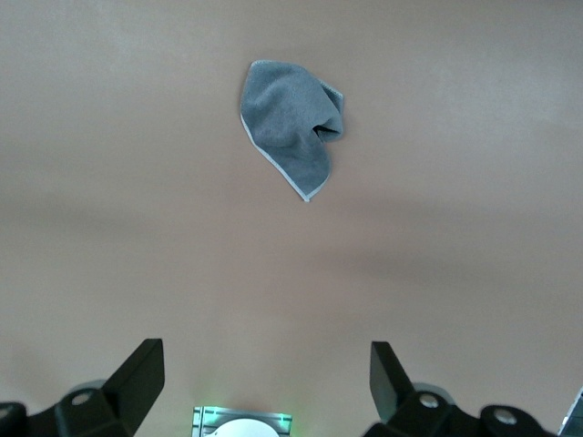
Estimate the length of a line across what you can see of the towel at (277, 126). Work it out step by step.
True size ≈ 13.7 cm
Edge pixels: (241, 115), (328, 141)
Size in the image = sqrt((328 - 241)^2 + (141 - 115)^2) = 91 px
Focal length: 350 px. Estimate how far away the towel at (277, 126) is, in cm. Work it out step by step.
Depth = focal length * true size / size in the image = 350 * 13.7 / 91 = 52.7 cm
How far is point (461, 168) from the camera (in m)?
0.567
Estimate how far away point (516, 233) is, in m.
0.606
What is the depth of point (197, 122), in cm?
53.0
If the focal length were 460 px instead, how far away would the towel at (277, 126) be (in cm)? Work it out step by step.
Depth = focal length * true size / size in the image = 460 * 13.7 / 91 = 69.3 cm
